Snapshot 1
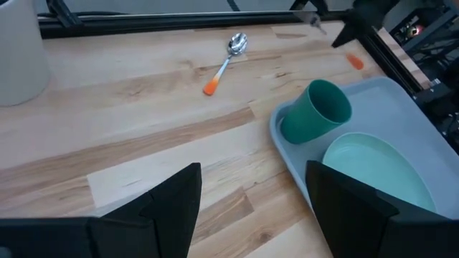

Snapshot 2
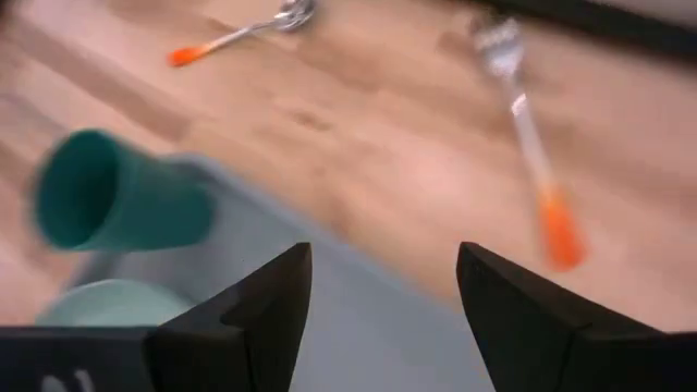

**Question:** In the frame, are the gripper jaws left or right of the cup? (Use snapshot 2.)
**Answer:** right

